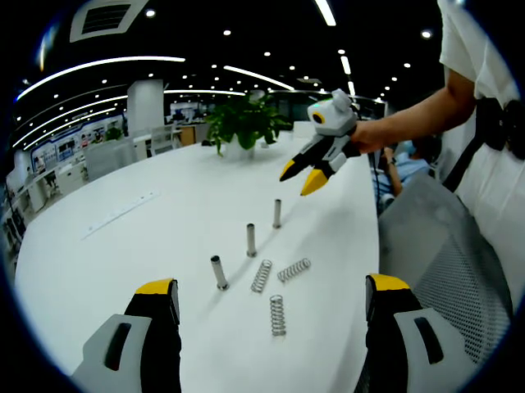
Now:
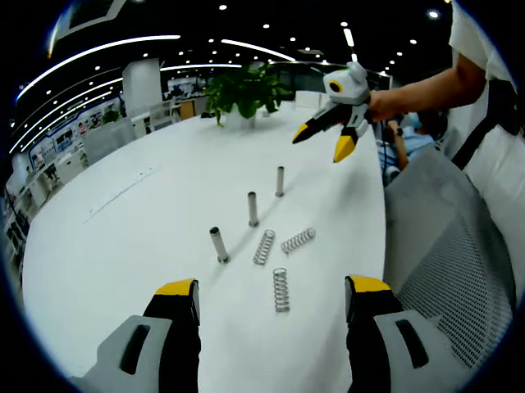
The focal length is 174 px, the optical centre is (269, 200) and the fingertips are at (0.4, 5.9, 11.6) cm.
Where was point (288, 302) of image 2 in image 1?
[285, 327]
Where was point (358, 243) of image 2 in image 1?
[351, 271]
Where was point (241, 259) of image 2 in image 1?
[239, 286]
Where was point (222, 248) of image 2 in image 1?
[222, 276]
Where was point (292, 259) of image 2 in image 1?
[288, 287]
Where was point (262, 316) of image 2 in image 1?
[260, 339]
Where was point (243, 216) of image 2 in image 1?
[241, 246]
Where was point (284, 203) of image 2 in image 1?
[281, 234]
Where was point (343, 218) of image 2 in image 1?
[337, 248]
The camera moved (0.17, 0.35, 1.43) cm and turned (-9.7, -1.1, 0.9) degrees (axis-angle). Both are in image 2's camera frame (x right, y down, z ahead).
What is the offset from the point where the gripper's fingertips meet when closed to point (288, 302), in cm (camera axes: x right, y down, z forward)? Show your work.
Same point in image 1: (285, 327)
Lens distortion: too large to triangulate
Depth by eye ≈ 17.0 cm
Right of the camera ≈ 2.2 cm
Down from the camera ≈ 11.5 cm
From the fingertips = (right, down, depth) − fingertips = (2.2, 11.5, 17.0) − (0.4, 5.9, 11.6) = (1.8, 5.6, 5.4) cm
If I closed now, would that point be between the fingertips? no
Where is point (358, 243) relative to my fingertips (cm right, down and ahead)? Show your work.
Same point in image 1: (351, 271)
Lens distortion: too large to triangulate
Depth by eye ≈ 23.3 cm
Right of the camera ≈ 13.4 cm
Down from the camera ≈ 6.6 cm
From the fingertips = (right, down, depth) − fingertips = (13.4, 6.6, 23.3) − (0.4, 5.9, 11.6) = (13.0, 0.7, 11.7) cm
If I closed now, would that point be between the fingertips? no
